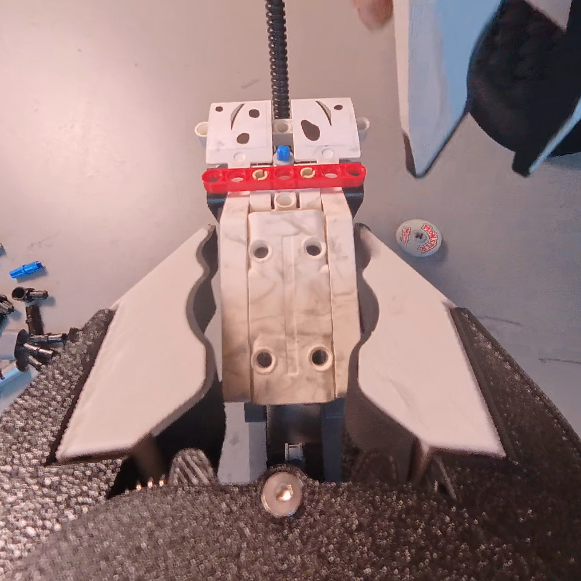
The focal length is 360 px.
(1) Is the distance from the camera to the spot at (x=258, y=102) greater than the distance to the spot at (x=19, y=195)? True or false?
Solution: false
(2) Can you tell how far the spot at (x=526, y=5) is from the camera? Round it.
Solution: 20 cm
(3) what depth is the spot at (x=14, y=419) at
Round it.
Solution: 7 cm
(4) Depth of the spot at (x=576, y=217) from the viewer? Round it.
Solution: 20 cm
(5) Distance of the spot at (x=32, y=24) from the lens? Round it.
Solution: 23 cm
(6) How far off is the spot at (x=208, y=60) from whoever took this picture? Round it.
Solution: 22 cm
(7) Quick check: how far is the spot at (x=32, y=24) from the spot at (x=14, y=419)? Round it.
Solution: 28 cm
